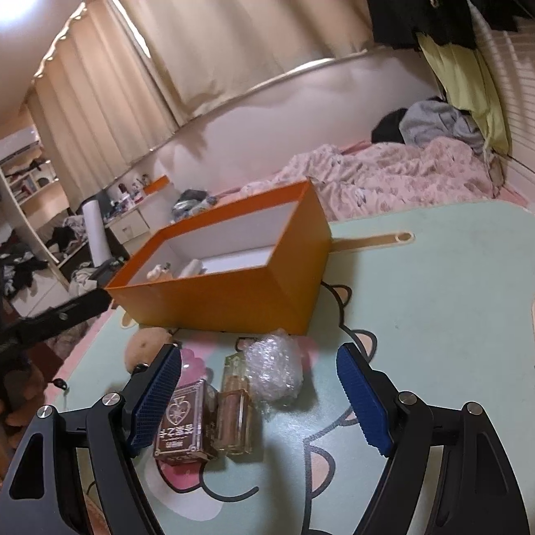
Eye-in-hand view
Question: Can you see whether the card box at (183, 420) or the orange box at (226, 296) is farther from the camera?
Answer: The orange box.

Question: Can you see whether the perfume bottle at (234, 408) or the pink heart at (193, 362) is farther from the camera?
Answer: The pink heart.

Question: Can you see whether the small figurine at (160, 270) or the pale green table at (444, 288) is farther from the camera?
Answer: The small figurine.

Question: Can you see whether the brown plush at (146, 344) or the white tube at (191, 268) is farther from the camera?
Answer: The white tube.

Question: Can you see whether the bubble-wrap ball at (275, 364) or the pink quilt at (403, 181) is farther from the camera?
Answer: The pink quilt.

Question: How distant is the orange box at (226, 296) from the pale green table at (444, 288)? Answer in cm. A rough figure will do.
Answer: ~16 cm.

